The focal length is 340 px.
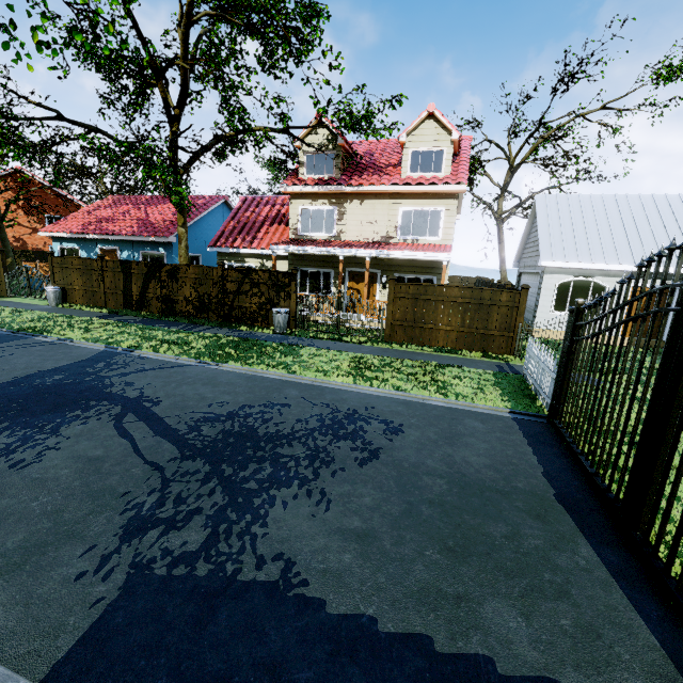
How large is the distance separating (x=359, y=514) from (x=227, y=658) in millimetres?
1942

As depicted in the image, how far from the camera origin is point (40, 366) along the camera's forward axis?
8734mm

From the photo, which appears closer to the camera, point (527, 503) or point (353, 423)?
point (527, 503)

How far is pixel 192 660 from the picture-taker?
2602mm

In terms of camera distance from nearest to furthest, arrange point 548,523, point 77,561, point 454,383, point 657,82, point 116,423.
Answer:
point 77,561 < point 548,523 < point 116,423 < point 454,383 < point 657,82

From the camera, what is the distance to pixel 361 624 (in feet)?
9.59

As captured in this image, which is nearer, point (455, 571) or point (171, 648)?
point (171, 648)

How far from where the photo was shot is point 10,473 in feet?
15.1

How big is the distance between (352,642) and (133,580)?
2092mm

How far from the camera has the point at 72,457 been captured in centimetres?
502

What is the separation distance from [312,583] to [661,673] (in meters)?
2.87

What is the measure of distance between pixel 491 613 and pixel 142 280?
1741cm

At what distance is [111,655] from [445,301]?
38.0 feet

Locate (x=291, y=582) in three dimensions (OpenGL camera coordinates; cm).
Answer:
(-48, -231, -327)

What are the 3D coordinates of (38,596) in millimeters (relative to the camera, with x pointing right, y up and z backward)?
(-2666, -2243, -3010)

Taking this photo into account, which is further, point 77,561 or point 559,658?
point 77,561

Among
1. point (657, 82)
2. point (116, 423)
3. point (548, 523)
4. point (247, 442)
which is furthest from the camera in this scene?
point (657, 82)

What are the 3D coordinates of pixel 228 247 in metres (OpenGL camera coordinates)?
(-6.36, 5.33, -19.28)

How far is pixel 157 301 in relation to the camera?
15727 mm

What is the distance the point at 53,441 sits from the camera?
5402mm

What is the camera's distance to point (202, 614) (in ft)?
9.62

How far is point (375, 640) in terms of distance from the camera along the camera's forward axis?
2.80 metres

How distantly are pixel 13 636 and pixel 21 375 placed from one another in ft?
24.5
